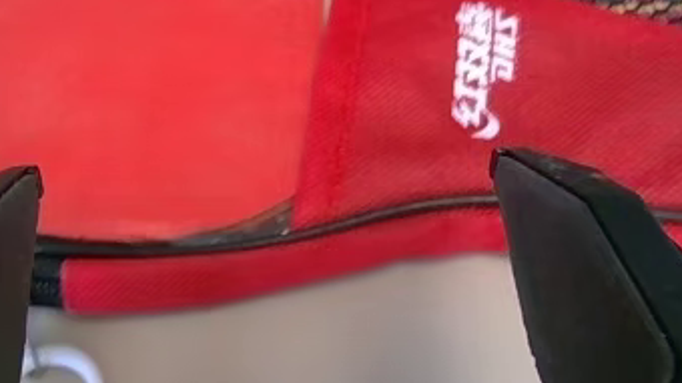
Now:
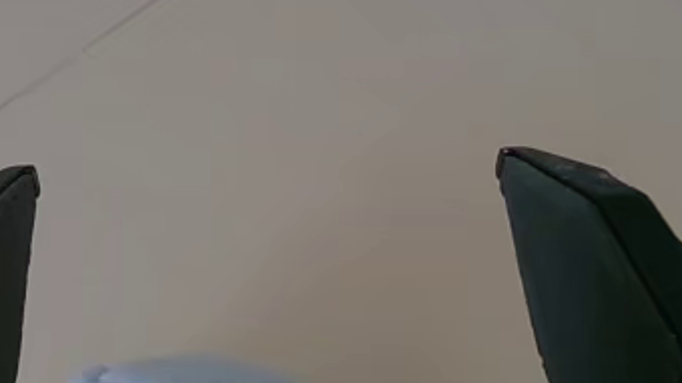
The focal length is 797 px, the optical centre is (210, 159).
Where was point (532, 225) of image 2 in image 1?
on the gripper
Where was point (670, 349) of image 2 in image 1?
on the gripper
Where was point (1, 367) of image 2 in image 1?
on the gripper
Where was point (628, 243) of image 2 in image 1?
on the gripper
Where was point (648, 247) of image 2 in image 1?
on the gripper
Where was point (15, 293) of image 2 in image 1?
on the gripper
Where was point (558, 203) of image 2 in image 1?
on the gripper
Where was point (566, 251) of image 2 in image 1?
on the gripper
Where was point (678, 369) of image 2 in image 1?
on the gripper
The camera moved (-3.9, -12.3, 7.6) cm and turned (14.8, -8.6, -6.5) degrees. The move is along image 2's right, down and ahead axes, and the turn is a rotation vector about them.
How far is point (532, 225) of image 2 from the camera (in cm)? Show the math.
In image 1: it moves with the camera, so can't triangulate
Depth by eye ~ 10.6 cm
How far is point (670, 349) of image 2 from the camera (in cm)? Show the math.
In image 1: it moves with the camera, so can't triangulate
Depth by eye ~ 7.4 cm
